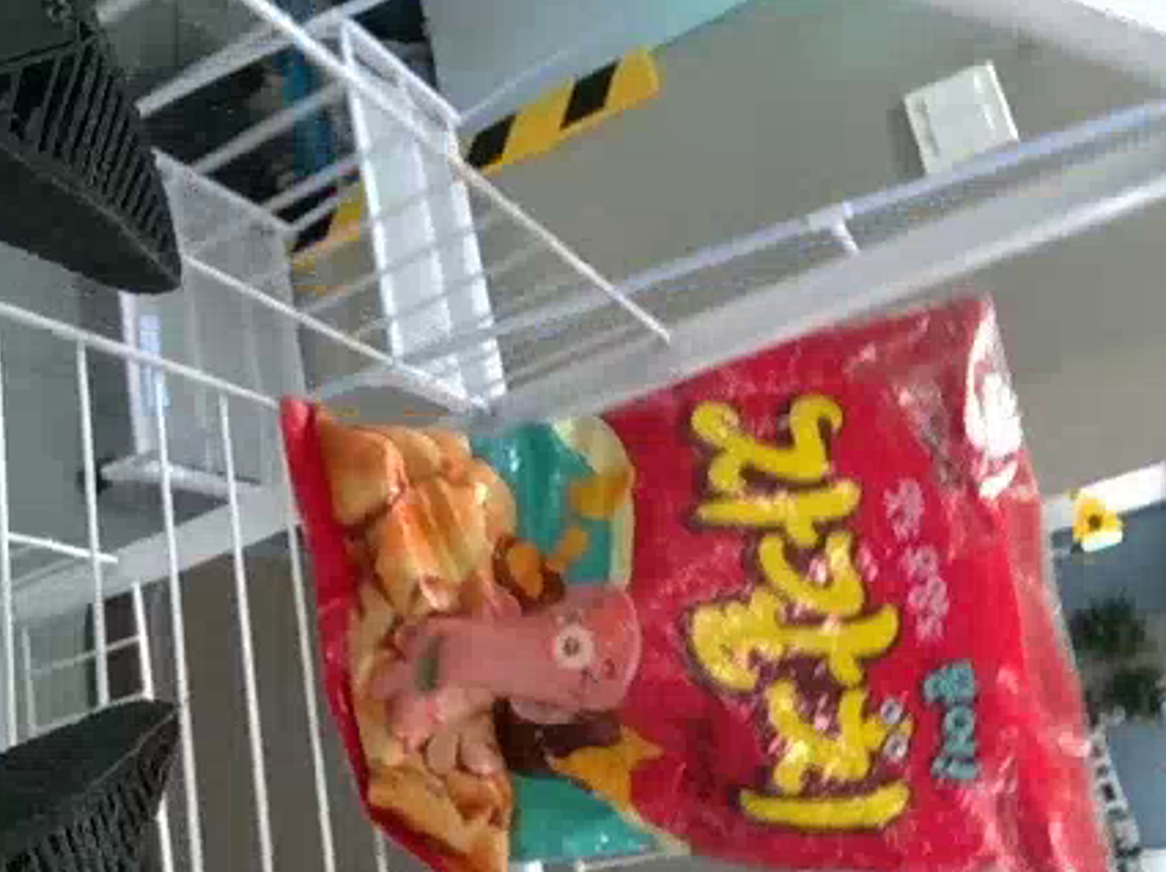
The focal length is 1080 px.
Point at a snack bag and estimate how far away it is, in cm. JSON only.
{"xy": [747, 601], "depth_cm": 28.1}
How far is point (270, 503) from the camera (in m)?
0.459
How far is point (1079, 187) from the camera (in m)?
0.336
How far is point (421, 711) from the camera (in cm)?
29.1
